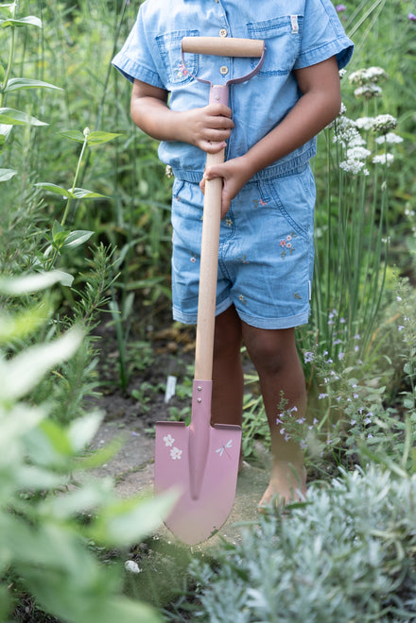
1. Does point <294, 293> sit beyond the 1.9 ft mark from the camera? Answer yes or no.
yes
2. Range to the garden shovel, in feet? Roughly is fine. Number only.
4
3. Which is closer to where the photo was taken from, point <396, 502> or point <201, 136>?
point <396, 502>
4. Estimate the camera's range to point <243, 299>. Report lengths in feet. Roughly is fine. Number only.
5
